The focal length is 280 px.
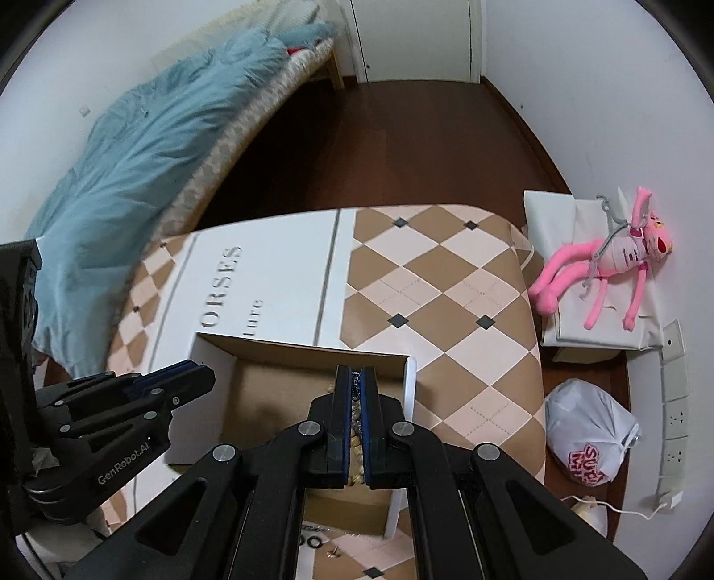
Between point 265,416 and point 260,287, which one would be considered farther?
point 260,287

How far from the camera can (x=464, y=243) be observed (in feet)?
0.926

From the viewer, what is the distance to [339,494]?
0.631 feet

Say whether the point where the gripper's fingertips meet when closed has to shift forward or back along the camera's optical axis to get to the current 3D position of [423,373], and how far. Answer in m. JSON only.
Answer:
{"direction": "forward", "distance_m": 0.101}

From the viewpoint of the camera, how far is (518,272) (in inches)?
10.11

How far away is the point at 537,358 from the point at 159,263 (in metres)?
0.527

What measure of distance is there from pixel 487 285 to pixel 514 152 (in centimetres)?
119.7

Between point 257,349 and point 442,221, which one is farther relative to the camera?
point 442,221

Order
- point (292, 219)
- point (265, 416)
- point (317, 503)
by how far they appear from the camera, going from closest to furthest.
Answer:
1. point (317, 503)
2. point (265, 416)
3. point (292, 219)

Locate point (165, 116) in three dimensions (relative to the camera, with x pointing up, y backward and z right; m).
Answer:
(0.471, -0.448, -0.476)

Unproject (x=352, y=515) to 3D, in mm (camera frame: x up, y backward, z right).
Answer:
(-154, -157, -2)

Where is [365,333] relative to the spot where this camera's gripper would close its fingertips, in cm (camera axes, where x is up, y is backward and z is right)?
(0.8, -12.8, 0.9)

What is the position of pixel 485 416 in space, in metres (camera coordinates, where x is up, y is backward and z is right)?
(-0.097, -0.202, 0.111)

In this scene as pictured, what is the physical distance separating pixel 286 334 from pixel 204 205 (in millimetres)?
475

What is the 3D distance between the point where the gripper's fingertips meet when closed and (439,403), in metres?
0.123

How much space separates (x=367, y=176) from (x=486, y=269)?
90.9 cm

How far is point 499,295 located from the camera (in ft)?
0.813

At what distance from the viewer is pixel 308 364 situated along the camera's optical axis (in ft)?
0.747

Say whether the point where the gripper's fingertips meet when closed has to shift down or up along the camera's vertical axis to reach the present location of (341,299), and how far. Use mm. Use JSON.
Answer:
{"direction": "up", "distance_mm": 40}

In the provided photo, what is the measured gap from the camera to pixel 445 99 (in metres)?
1.324

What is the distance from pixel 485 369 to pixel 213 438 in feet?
0.861

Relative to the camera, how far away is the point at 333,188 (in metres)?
1.030

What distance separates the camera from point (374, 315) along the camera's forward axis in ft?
0.865

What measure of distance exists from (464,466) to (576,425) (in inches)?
24.29

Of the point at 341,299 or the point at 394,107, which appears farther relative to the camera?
the point at 394,107

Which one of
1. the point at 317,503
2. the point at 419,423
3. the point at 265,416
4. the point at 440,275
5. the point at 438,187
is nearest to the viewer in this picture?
the point at 317,503

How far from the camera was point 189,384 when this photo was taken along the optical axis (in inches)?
5.72
